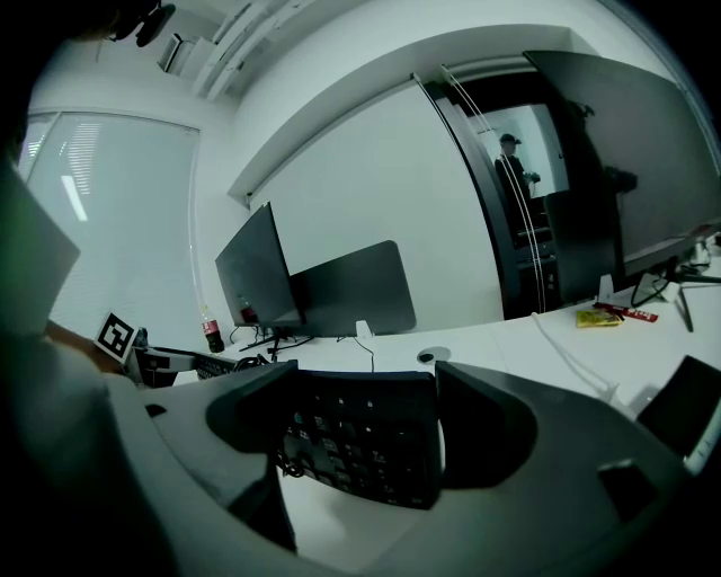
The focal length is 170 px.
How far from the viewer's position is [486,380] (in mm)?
61

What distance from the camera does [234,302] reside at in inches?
27.71

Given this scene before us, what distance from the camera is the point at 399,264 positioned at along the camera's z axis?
0.413 meters

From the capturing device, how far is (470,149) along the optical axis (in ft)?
1.622

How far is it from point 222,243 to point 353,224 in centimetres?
93.0

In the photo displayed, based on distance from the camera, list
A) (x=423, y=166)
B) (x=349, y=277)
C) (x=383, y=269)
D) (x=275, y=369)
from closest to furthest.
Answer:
(x=275, y=369) < (x=383, y=269) < (x=349, y=277) < (x=423, y=166)

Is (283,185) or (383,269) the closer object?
(383,269)

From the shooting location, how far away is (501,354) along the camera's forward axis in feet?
0.758

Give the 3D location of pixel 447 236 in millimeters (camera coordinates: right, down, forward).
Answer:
(290, -163, 537)

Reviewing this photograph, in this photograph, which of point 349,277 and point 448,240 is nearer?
point 349,277

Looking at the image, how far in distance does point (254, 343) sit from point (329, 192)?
0.826 meters

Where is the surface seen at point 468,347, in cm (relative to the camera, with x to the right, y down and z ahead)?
(20.6, 12.6, 29.2)

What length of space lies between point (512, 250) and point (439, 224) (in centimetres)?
30.0

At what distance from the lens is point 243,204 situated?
1.091 meters

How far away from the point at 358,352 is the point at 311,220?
668 millimetres

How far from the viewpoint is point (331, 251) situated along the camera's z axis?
30.22 inches

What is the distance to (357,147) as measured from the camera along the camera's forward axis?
63.4 cm

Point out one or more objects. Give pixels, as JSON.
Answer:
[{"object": "keyboard", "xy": [371, 475]}]
